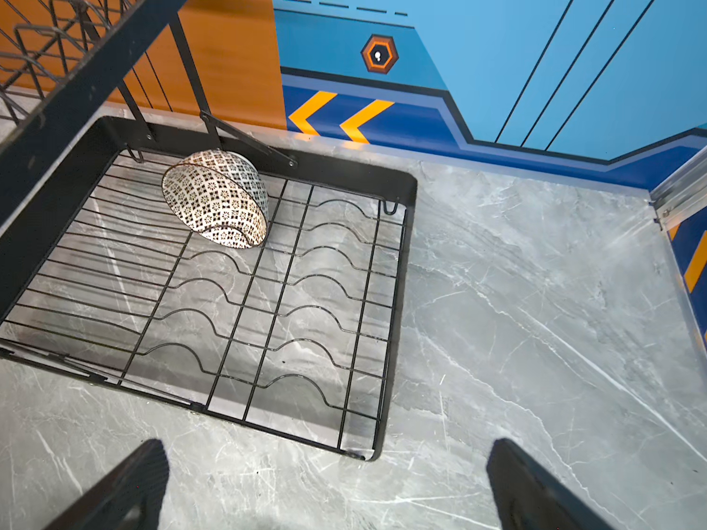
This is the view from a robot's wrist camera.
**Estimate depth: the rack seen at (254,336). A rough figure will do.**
Maybe 0.35 meters.

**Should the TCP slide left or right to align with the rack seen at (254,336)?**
Left, no doubt.

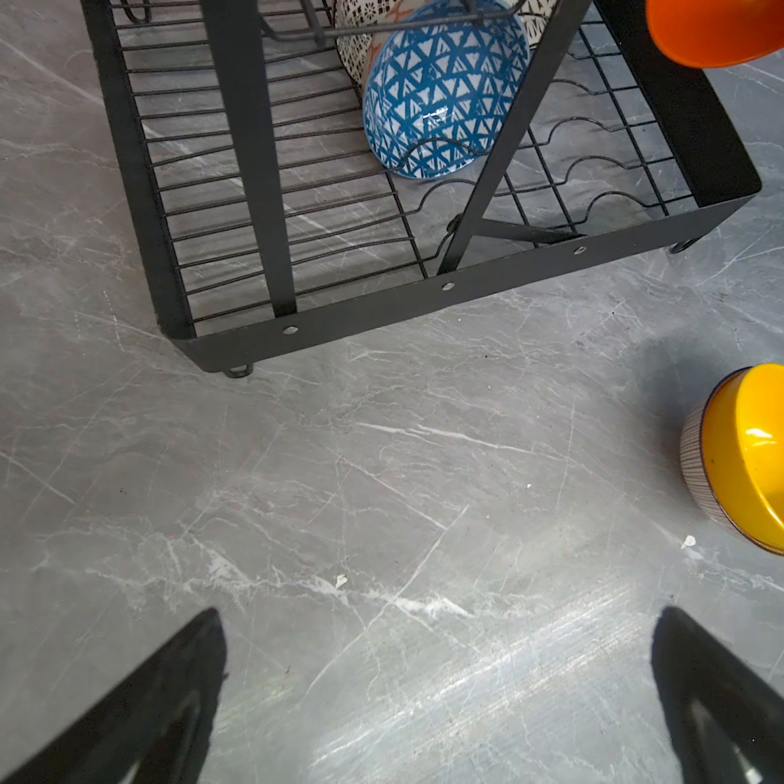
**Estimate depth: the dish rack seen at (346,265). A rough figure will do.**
Maybe 0.32 meters.

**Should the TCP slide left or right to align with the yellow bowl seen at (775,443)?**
Right, no doubt.

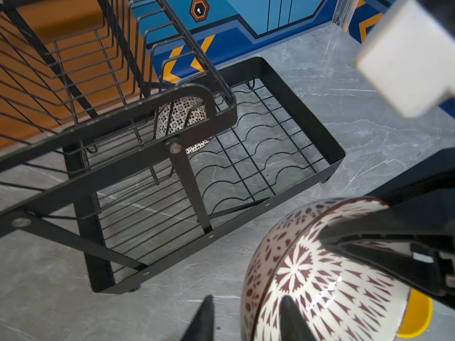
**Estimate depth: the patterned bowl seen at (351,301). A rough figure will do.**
Maybe 0.16 meters.

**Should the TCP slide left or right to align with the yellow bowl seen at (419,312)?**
Right, no doubt.

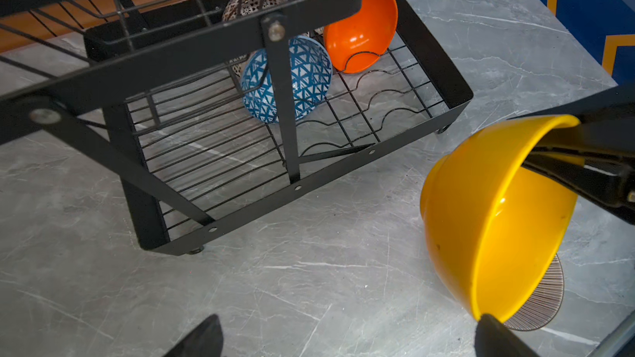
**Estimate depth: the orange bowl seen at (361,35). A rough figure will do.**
Maybe 0.40 meters.

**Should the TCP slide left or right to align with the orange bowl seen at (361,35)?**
Right, no doubt.

